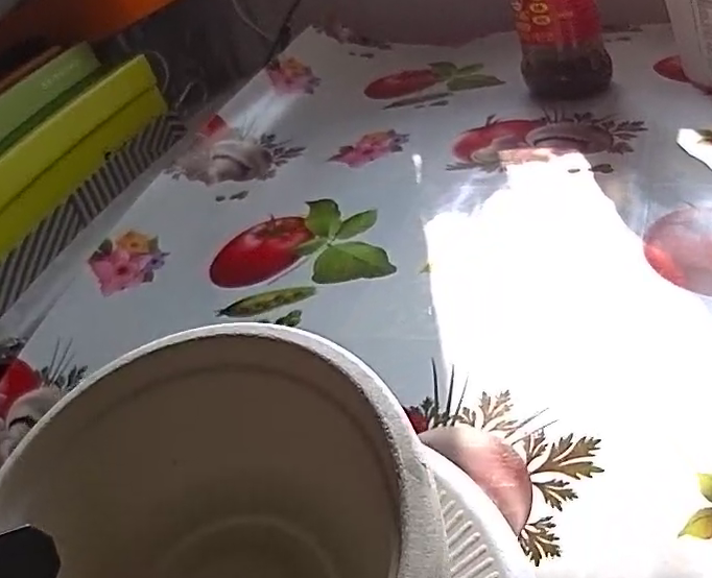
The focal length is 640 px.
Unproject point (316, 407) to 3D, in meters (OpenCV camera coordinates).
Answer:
(-0.010, 0.029, 0.154)

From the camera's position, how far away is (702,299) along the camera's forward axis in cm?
23.6

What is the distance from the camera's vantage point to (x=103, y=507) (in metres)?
0.169

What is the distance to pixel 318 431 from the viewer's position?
0.154m

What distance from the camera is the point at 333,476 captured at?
15.3cm

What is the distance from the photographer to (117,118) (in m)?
0.593

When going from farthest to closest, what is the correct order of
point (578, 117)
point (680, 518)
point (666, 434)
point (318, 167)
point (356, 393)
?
point (318, 167)
point (578, 117)
point (666, 434)
point (680, 518)
point (356, 393)

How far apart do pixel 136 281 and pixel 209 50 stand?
44.0 centimetres

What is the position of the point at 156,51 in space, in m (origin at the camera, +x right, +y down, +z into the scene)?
(-0.217, -0.276, 0.663)

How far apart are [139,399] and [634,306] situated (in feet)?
0.621

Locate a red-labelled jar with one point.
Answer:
(551,4)

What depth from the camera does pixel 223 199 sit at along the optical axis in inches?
18.17

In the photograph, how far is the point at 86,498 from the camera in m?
0.167

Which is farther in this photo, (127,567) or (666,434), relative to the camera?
(666,434)

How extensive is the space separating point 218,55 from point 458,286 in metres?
0.584

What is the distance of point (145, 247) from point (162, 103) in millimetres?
289

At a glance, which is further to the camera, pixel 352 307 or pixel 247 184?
pixel 247 184

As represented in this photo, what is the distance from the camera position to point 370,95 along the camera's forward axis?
1.799ft
